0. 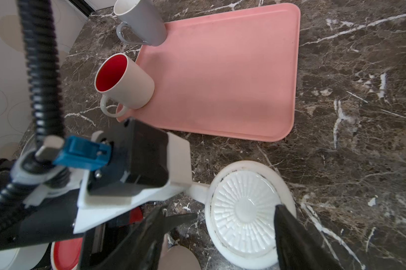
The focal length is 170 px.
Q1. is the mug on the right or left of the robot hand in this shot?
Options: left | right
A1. left

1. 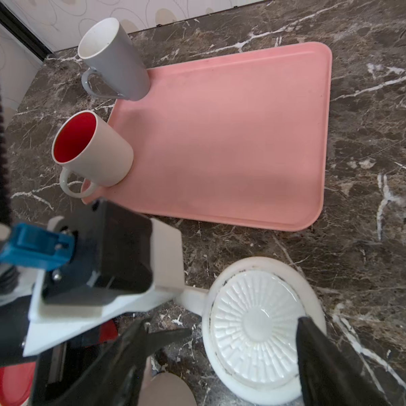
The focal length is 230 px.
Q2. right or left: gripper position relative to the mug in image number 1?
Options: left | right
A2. right

